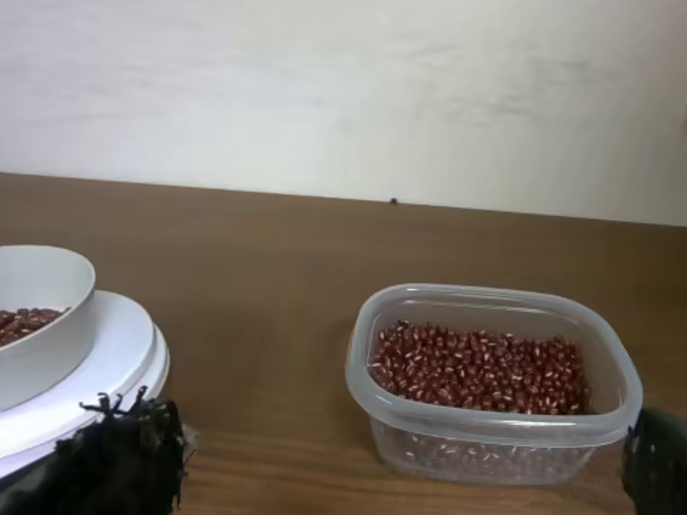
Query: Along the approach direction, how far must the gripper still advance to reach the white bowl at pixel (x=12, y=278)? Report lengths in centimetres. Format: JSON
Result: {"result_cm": 19.4}
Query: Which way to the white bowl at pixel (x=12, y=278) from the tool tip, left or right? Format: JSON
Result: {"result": "left"}
